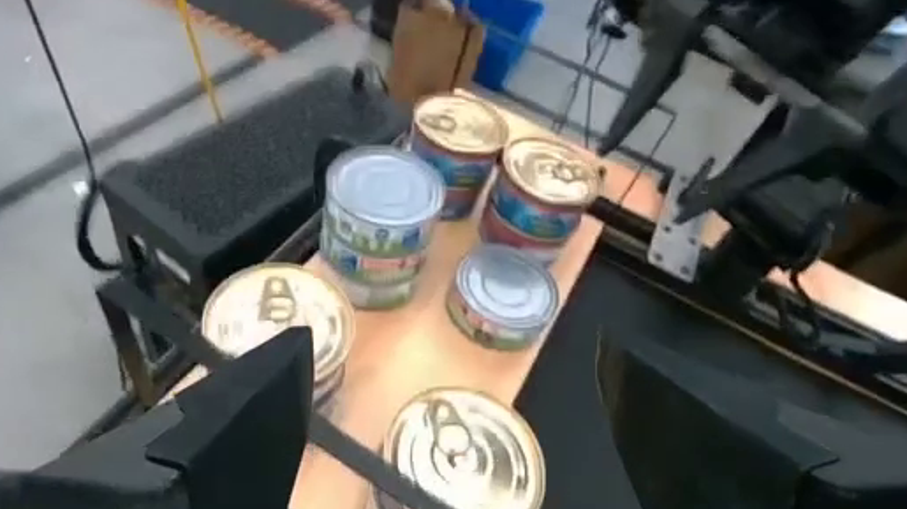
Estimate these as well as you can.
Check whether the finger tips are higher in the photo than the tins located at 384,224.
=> no
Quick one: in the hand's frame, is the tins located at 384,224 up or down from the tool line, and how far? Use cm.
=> down by 5.1 centimetres
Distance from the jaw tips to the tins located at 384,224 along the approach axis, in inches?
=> 10.7 inches
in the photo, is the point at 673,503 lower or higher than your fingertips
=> lower
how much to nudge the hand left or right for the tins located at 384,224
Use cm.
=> left by 2.3 centimetres
